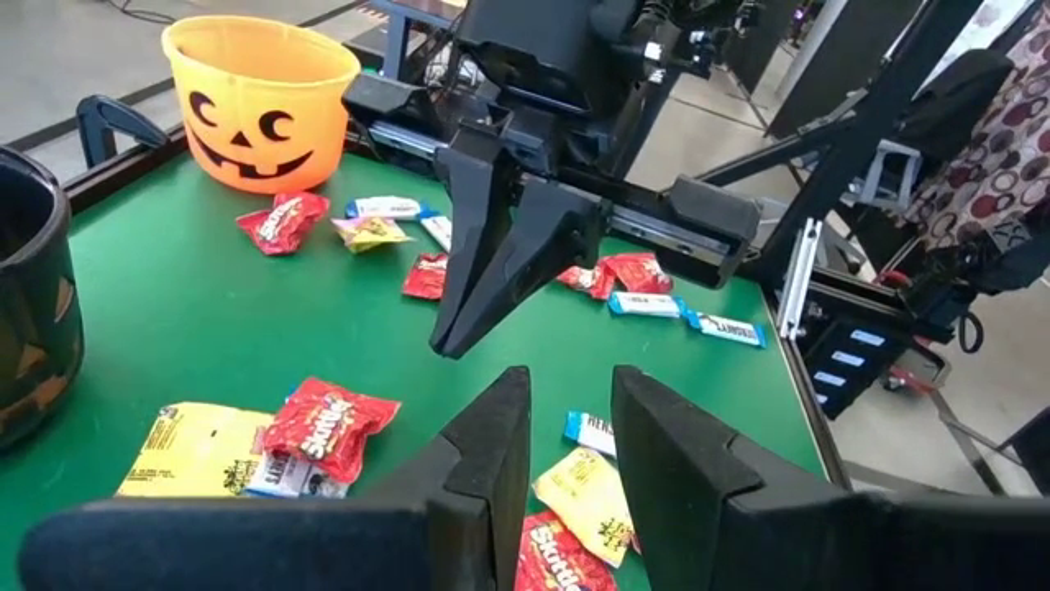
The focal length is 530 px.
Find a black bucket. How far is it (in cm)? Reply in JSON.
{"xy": [41, 327], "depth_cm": 28.3}
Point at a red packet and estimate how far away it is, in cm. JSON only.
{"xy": [279, 227], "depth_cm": 50.3}
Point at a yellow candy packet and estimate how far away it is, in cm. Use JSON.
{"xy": [366, 232], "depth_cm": 53.7}
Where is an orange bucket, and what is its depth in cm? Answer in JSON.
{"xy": [271, 96], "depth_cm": 48.2}
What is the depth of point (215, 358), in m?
0.398
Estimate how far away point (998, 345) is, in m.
2.796
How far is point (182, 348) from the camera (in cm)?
39.7
